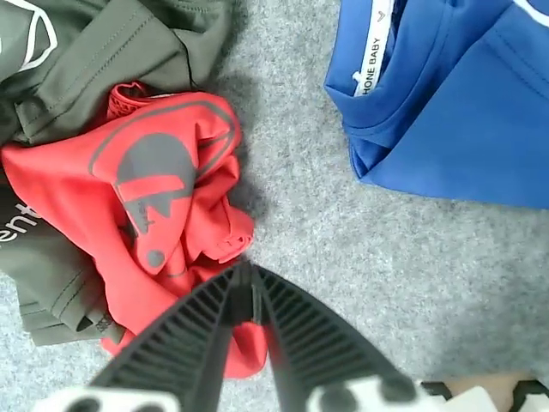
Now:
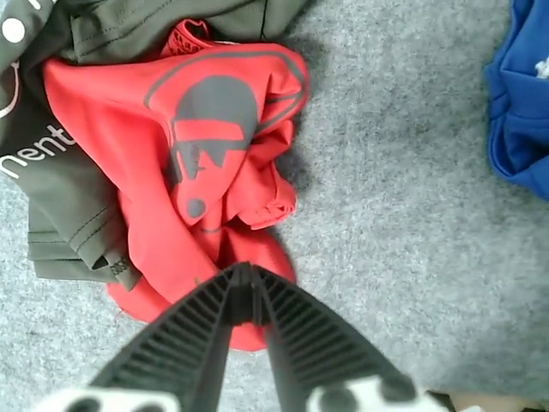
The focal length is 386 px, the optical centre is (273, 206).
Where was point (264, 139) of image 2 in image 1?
[211, 179]
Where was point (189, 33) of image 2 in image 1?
[122, 97]
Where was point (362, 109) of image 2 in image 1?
[299, 130]
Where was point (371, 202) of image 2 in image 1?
[327, 214]
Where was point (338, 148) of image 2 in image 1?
[285, 170]
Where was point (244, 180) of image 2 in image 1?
[196, 223]
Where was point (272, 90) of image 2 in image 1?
[202, 136]
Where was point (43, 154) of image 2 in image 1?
[15, 233]
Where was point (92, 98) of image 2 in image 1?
[47, 174]
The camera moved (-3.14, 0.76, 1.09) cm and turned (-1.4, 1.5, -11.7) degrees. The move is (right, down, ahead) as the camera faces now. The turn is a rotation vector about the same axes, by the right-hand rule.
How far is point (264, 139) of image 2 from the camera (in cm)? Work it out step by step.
Same point in image 1: (211, 179)
Lens distortion: small
With the camera's turn undone = (211, 179) rotated by (1.4, -1.5, 11.7) degrees = (208, 156)
Shift in x = 208 − 264 = -56 px
Pixels from centre = 208 − 273 = -65 px
Depth = (focal length × move right − pixels from centre × move ahead) ÷ shift = (386 × (-3.14) − (-65) × 1.09) ÷ (-56) = (-1212.04 − (-70.85)) ÷ (-56) = -1141.19 ÷ (-56) = 20.4 cm
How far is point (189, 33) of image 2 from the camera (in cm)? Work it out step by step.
Same point in image 1: (122, 97)
Lens distortion: small
With the camera's turn undone = (122, 97) rotated by (1.4, -1.5, 11.7) degrees = (136, 56)
Shift in x = 136 − 189 = -53 px
Pixels from centre = 136 − 273 = -137 px
Depth = (focal length × move right − pixels from centre × move ahead) ÷ shift = (386 × (-3.14) − (-137) × 1.09) ÷ (-53) = (-1212.04 − (-149.33)) ÷ (-53) = -1062.71 ÷ (-53) = 20.1 cm
